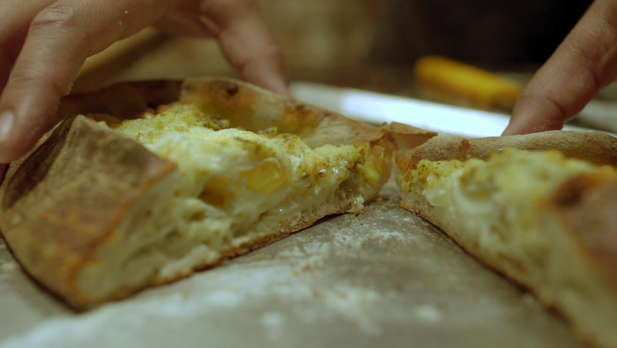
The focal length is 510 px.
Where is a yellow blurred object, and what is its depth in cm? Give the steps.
Position in the image: (465, 83)
Edge pixels: (414, 69), (515, 98)
Span in pixels = sqrt((515 - 414)^2 + (98 - 69)^2) = 105 px
Actual span ≈ 10.0 cm
Distance from the camera = focal length * actual span / span in pixels = 510 * 10.0 / 105 = 48.6 cm
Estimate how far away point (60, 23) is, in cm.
25.5
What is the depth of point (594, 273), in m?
0.19
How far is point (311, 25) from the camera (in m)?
0.66
